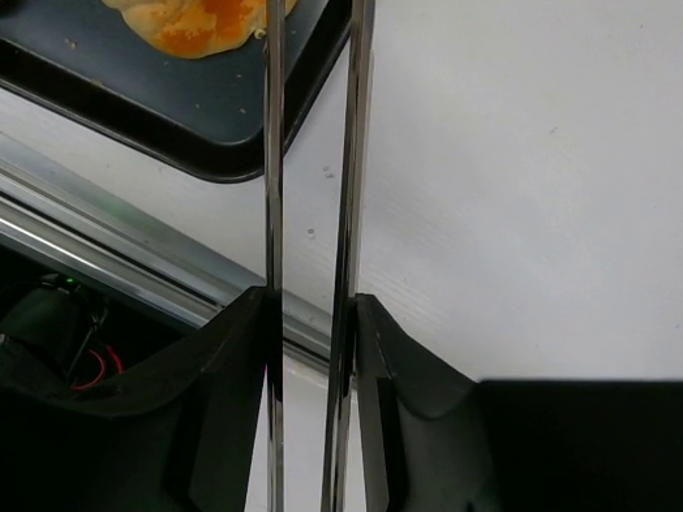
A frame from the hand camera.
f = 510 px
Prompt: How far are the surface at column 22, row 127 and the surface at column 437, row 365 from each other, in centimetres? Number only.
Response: 27.9

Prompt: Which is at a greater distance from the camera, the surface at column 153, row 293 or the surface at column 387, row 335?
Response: surface at column 153, row 293

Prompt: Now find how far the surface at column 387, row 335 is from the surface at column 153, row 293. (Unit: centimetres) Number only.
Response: 25.9

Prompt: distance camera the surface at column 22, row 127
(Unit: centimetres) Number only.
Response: 27.3

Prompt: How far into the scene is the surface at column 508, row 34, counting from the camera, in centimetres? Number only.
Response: 28.4

